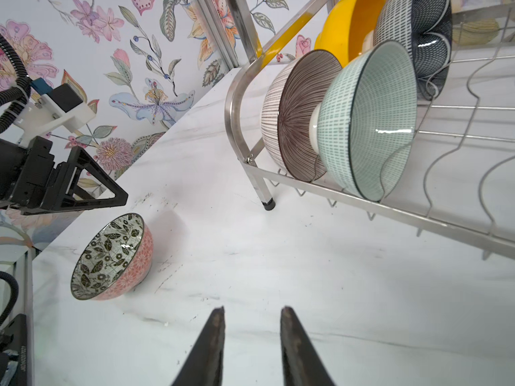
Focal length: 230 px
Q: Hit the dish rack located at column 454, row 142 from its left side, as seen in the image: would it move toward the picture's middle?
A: no
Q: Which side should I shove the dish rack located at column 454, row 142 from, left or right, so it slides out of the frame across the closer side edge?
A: left
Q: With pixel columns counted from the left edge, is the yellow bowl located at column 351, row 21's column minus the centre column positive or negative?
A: positive
